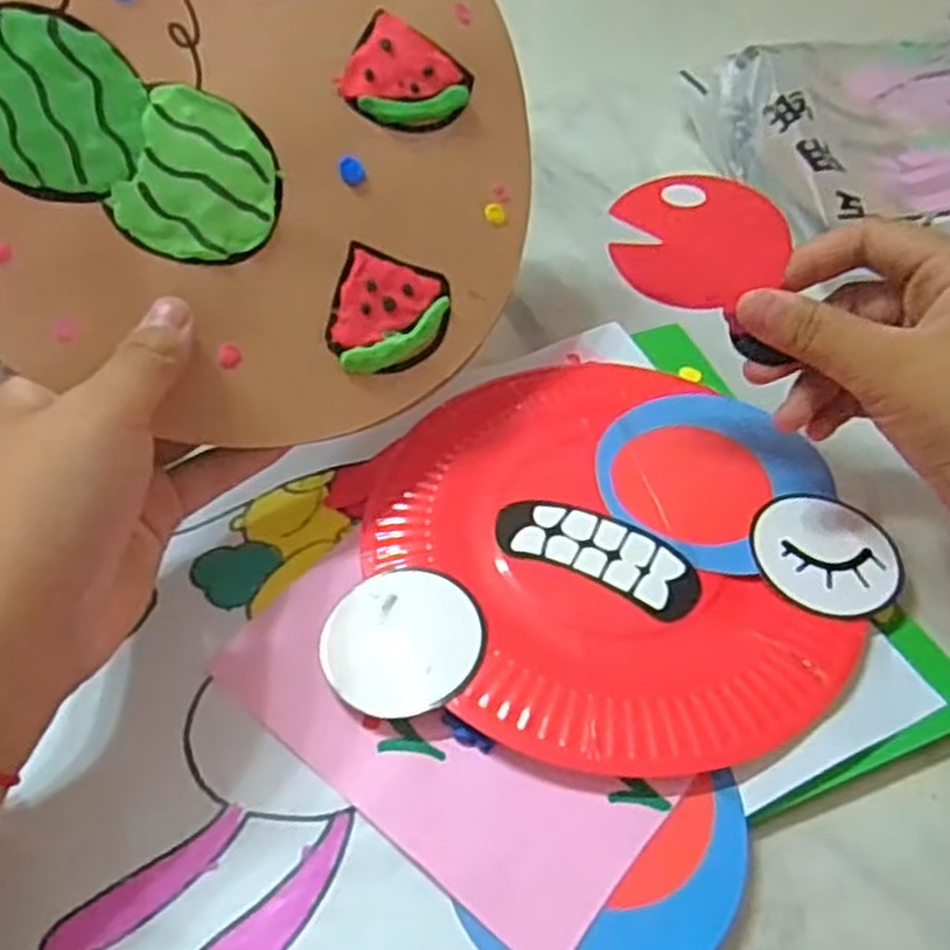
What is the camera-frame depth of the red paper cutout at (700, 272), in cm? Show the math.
Edges: (612, 205), (788, 367)
Real span parallel to the image plane ≈ 8.6 cm
Span in the image = √((788 - 612)² + (367 - 205)²) = 239 px
Focal length ≈ 890 px
Distance from the camera = focal length · real span / span in the image = 890 · 8.6 / 239 = 32.0 cm
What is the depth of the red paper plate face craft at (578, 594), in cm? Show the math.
Edges: (343, 602), (896, 598)
Real span parallel to the image plane ≈ 20.3 cm
Span in the image = √((896 - 343)² + (602 - 598)²) = 553 px
Distance from the camera = focal length · real span / span in the image = 890 · 20.3 / 553 = 32.7 cm
